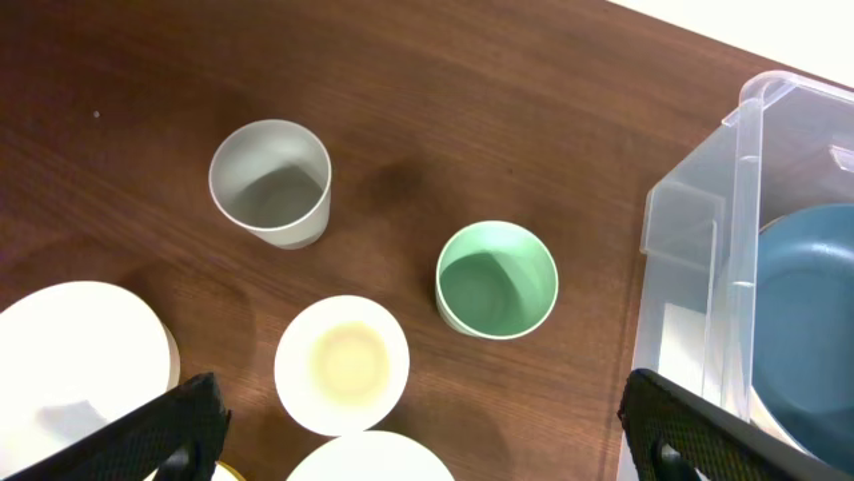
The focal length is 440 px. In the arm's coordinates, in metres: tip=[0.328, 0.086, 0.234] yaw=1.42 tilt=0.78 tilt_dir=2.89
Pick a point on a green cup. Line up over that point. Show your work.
Green cup: at (497, 271)
Going straight down, the gripper lands at: (396, 389)
Error right in the image ≈ 0.079 m
Error up in the image ≈ 0.091 m
Image right, in the arm's axes = (cos(yaw), sin(yaw)) = (cos(1.42), sin(1.42)) = (0.150, 0.989)
Image up, in the arm's axes = (-sin(yaw), cos(yaw)) = (-0.989, 0.150)
Move = error right * image right + error up * image up = 0.079 * (0.150, 0.989) + 0.091 * (-0.989, 0.150) = (-0.078, 0.092) m
New position = tip + move = (0.328, 0.086) + (-0.078, 0.092) = (0.250, 0.178) m
Distance to move = sqrt((-0.078)^2 + 0.092^2) = 0.121 m
Lined up to begin with (within 0.02 m)? 0.121 >= 0.02, so no
